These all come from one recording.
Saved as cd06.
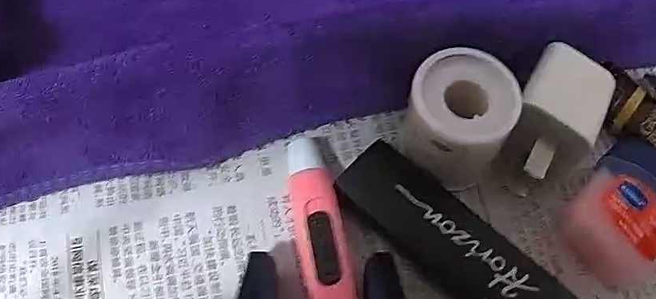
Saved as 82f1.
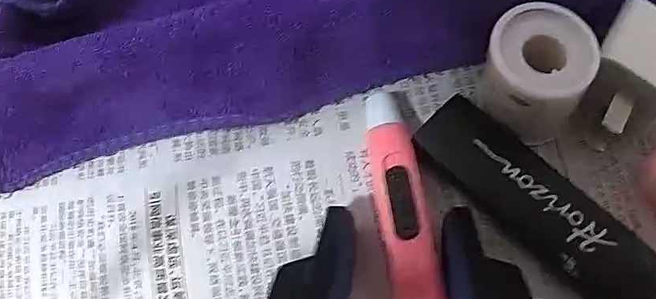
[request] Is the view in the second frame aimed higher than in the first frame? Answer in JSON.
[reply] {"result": "no"}
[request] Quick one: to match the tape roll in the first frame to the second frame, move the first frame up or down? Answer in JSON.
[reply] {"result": "up"}
